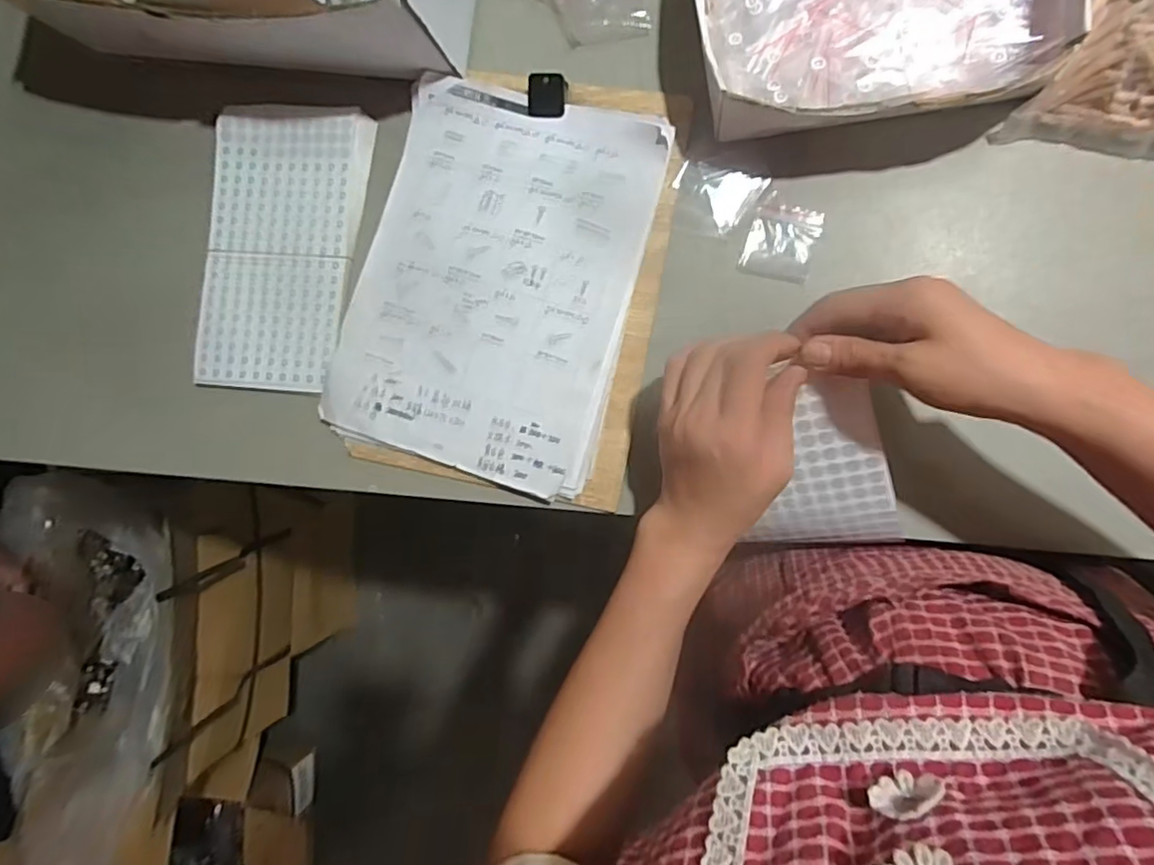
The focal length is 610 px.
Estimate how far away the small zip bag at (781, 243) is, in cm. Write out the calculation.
Opposite edges: (792, 205), (769, 278)
True span ~ 5.8 cm
Span in pixels = sqrt((792 - 769)**2 + (278 - 205)**2) = 77 px
Depth = focal length * true span / span in pixels = 610 * 5.8 / 77 = 45.9 cm
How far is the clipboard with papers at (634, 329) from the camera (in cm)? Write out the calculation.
Opposite edges: (566, 81), (488, 488)
True span ~ 32.0 cm
Span in pixels = sqrt((566 - 488)**2 + (488 - 81)**2) = 414 px
Depth = focal length * true span / span in pixels = 610 * 32.0 / 414 = 47.1 cm
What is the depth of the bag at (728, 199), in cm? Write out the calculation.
Opposite edges: (672, 185), (757, 205)
True span ~ 6.6 cm
Span in pixels = sqrt((757 - 672)**2 + (205 - 185)**2) = 87 px
Depth = focal length * true span / span in pixels = 610 * 6.6 / 87 = 46.3 cm
